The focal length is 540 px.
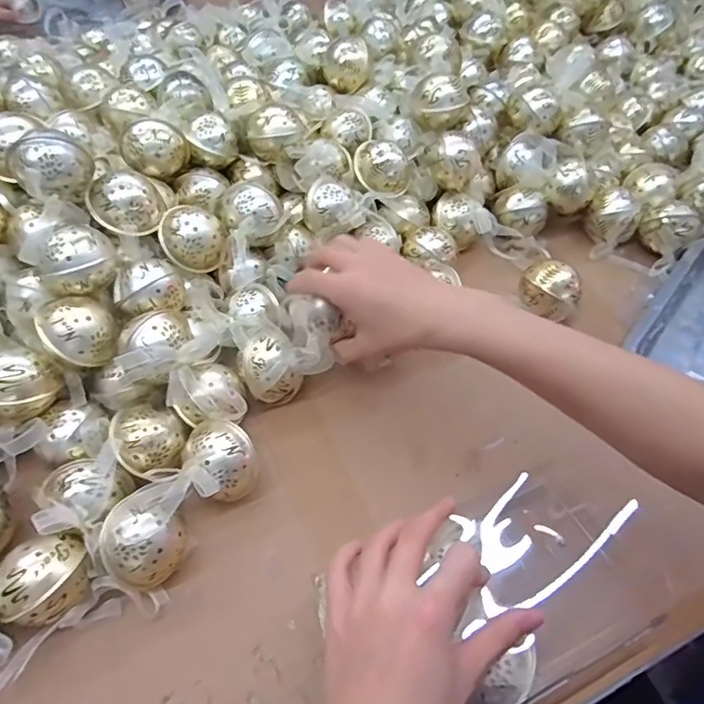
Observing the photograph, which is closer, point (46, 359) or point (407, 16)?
point (46, 359)

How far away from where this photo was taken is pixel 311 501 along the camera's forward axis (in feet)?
1.332

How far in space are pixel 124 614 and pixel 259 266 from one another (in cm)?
30.0

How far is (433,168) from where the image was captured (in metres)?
0.542

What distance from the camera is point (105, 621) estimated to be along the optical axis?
357 mm

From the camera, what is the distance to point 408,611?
269mm

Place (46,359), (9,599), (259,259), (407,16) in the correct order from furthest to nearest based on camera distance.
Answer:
(407,16) > (259,259) > (46,359) > (9,599)

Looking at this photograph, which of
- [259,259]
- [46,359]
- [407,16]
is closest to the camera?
[46,359]

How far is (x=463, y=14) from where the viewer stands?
0.709 metres

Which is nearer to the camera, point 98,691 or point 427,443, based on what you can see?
point 98,691

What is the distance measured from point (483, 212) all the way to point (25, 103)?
1.472 ft

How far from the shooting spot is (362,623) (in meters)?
0.280

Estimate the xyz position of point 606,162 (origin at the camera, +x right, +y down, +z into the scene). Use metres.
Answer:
(0.274, -0.205, 0.580)

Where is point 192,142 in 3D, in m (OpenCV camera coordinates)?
(-0.152, -0.199, 0.511)

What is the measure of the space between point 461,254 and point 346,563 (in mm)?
369

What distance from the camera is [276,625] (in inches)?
14.14

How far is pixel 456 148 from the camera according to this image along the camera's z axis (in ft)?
1.729

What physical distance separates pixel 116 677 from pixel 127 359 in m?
0.207

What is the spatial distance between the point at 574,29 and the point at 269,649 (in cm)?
84.1

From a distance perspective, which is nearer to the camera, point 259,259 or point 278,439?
point 278,439

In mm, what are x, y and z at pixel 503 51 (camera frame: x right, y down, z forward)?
(193, -382, 684)

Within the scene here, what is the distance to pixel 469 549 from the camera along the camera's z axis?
29.4 cm

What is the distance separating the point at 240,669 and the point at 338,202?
1.254 ft
